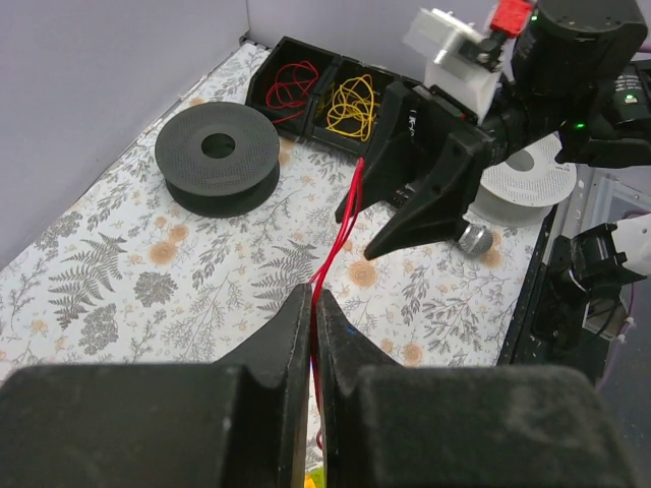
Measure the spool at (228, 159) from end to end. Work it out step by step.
Actual size ~ 19.0 cm
Edges: (156, 159), (277, 159)
Size in pixels = 277 - 156 = 121 px
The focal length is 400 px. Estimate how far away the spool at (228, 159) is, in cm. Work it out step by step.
Distance from the camera = focal length * actual size / size in pixels = 400 * 19.0 / 121 = 62.8 cm
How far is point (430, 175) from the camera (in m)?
0.290
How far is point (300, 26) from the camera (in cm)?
83.5
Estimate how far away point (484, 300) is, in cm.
62.9
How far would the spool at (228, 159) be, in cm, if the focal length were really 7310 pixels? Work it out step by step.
Distance from the camera = focal length * actual size / size in pixels = 7310 * 19.0 / 121 = 1147.9 cm
